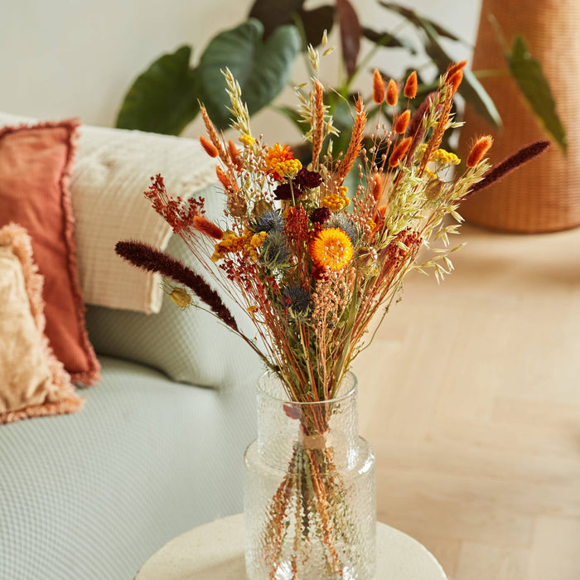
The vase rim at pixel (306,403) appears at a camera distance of 133.8 cm.
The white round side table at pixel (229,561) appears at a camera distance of 151.8 cm.
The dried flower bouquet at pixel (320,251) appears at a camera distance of 121.3 cm.
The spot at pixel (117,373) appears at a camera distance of 187.3 cm.
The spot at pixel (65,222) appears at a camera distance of 184.4 cm.
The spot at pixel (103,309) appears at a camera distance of 190.9 cm.
